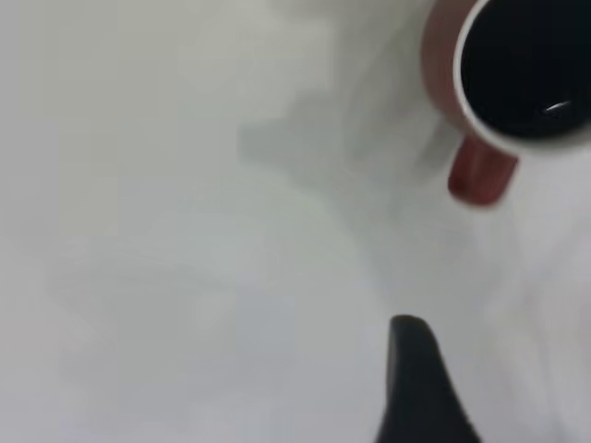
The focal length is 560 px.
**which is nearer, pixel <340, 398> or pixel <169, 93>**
Pixel <169, 93>

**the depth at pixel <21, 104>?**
0.371 meters

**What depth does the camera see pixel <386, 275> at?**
0.388 meters

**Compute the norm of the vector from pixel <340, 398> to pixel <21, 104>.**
0.303 meters

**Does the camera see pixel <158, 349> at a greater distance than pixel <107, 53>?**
Yes

